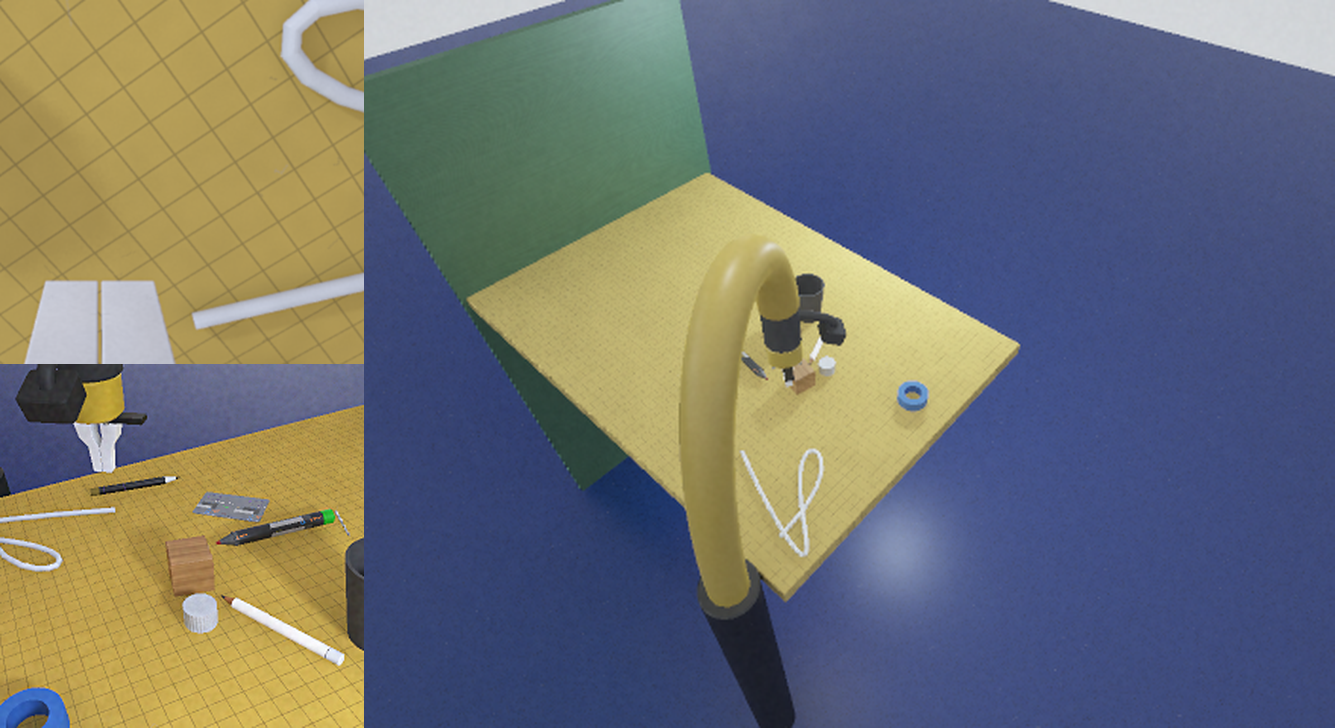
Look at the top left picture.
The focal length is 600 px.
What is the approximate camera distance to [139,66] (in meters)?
0.20

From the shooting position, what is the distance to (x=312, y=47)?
210 millimetres

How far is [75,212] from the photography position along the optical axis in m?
0.22

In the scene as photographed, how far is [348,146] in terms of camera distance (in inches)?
9.03

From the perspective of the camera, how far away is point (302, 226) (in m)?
0.24
